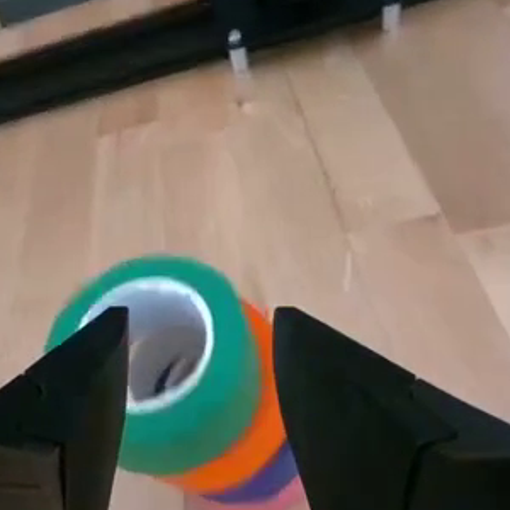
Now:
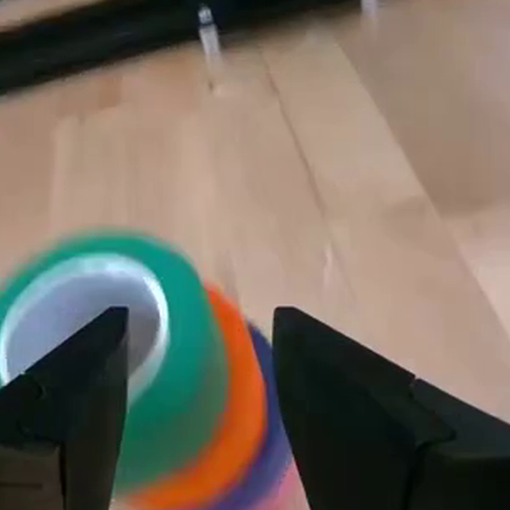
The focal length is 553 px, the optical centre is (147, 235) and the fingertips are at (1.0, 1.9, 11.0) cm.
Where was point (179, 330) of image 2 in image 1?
[223, 342]
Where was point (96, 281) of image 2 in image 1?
[148, 298]
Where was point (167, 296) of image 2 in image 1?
[213, 314]
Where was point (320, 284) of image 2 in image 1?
[339, 293]
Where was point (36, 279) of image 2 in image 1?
[103, 298]
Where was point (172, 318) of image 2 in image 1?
[217, 332]
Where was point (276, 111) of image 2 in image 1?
[300, 128]
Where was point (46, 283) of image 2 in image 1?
[112, 301]
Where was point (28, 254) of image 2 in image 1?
[74, 263]
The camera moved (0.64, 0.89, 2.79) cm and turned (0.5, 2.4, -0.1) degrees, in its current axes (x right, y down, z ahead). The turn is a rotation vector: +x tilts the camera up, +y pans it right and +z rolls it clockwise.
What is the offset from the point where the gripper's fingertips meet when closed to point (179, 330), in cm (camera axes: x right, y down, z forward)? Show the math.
Match in image 1: (223, 342)
Lens distortion: small
With the camera's turn undone = (223, 342) rotated by (-0.5, -2.4, 0.1) degrees = (199, 347)
Shift in x = 199 - 179 = 20 px
Pixels from centre = 199 - 147 = 52 px
Depth = (focal length * move right - pixels from centre * move ahead) / shift = (553 * 0.64 - 52 * 2.79) / 20 = (353.92 - 145.08) / 20 = 208.84 / 20 = 10.4 cm
Right of the camera = (x - centre x) * depth / focal length = (179 - 147) * 10.4 / 553 = 0.6 cm
Down from the camera = (y - centre y) * depth / focal length = (330 - 235) * 10.4 / 553 = 1.8 cm
Offset = (right, down, depth) - fingertips = (0.6, 1.8, 10.4) - (1.0, 1.9, 11.0) = (-0.4, -0.1, -0.6) cm
Between the fingers? yes
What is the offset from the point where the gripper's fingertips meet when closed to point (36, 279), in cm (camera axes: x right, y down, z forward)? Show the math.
Match in image 1: (103, 298)
Lens distortion: small
With the camera's turn undone = (103, 298) rotated by (-0.5, -2.4, 0.1) degrees = (79, 303)
Shift in x = 79 - 36 = 43 px
Pixels from centre = 79 - 147 = -68 px
Depth = (focal length * move right - pixels from centre * move ahead) / shift = (553 * 0.64 - (-68) * 2.79) / 43 = (353.92 - (-189.72)) / 43 = 543.64 / 43 = 12.6 cm
Right of the camera = (x - centre x) * depth / focal length = (36 - 147) * 12.6 / 553 = -2.5 cm
Down from the camera = (y - centre y) * depth / focal length = (279 - 235) * 12.6 / 553 = 1.0 cm
Offset = (right, down, depth) - fingertips = (-2.5, 1.0, 12.6) - (1.0, 1.9, 11.0) = (-3.5, -0.9, 1.6) cm
Between the fingers? no
